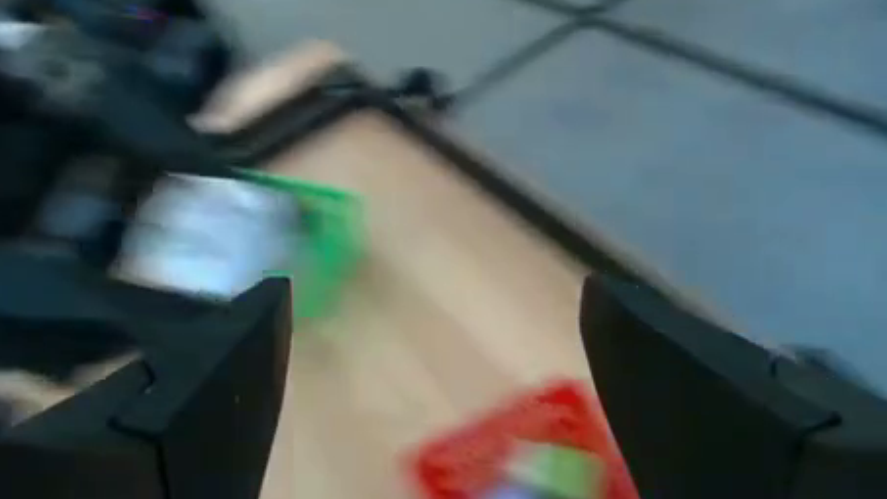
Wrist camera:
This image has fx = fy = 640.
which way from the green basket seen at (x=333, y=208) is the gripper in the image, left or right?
Right
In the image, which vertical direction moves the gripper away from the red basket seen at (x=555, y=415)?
Up
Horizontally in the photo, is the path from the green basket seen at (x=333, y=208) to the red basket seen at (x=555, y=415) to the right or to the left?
Right
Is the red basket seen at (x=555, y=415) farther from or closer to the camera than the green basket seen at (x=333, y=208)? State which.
Closer
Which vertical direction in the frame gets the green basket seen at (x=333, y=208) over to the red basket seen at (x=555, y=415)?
Down
